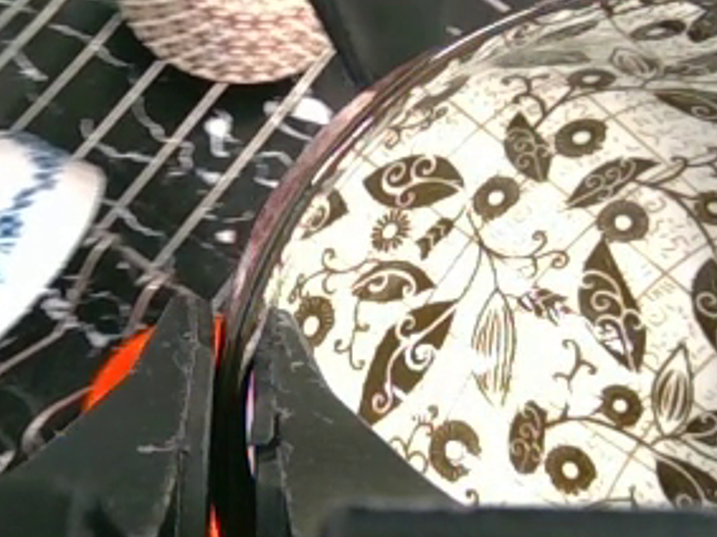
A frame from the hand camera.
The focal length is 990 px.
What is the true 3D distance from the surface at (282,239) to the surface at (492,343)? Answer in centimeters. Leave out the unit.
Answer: 5
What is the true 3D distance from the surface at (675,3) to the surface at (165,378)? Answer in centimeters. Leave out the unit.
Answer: 8
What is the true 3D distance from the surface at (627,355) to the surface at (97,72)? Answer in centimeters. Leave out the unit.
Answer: 37
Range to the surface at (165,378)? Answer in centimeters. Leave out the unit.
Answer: 11
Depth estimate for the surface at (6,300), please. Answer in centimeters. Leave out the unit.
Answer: 31
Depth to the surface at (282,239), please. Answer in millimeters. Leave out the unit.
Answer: 121
